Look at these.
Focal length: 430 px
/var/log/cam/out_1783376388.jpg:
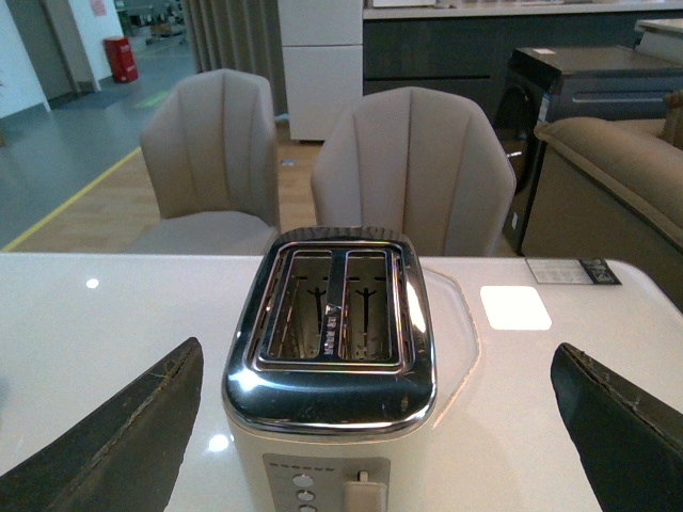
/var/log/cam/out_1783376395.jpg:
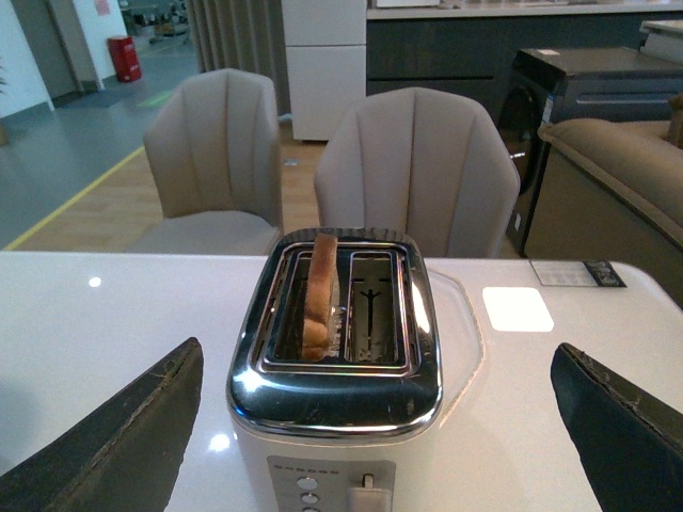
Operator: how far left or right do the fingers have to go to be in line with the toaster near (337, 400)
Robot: About 1.1cm left.
